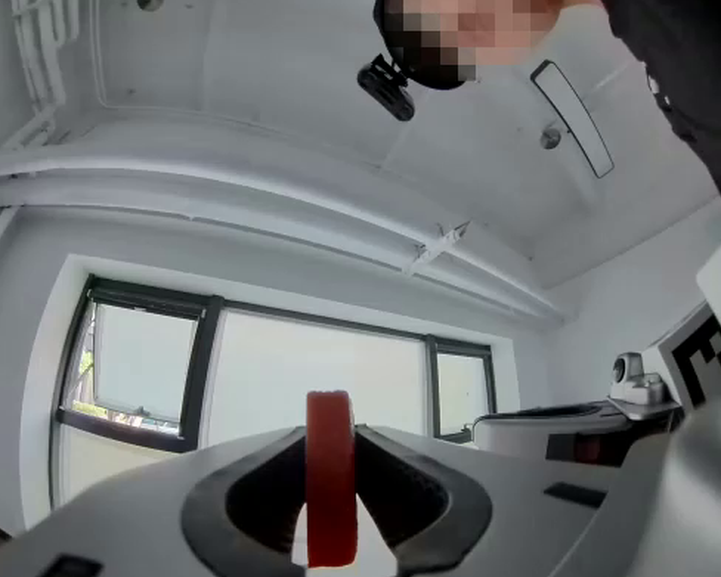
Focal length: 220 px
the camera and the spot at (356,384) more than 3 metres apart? no
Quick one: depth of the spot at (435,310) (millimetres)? around 1607 millimetres
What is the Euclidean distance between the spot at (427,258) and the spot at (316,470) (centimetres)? around 125.9 centimetres
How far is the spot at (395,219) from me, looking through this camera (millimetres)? around 1016 millimetres
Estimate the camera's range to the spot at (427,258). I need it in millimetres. around 1239 millimetres
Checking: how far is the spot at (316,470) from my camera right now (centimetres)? around 6.2 centimetres
